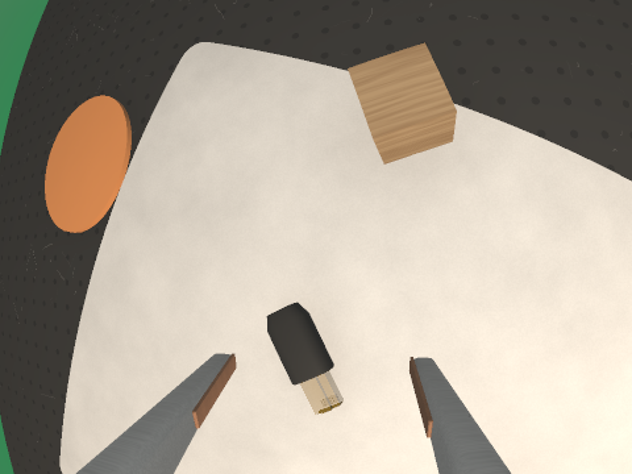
Q1. closest to cam between the plug at pixel (304, 356) and the coaster at pixel (87, 163)?
A1. The plug

Q2. Determine whether pixel (615, 131) is positioned at a distance of less than 9 inches from the camera.
A2. Yes

Q3. How much distance separates the camera from the cube at pixel (404, 103), in inches?
A3. 4.8 inches

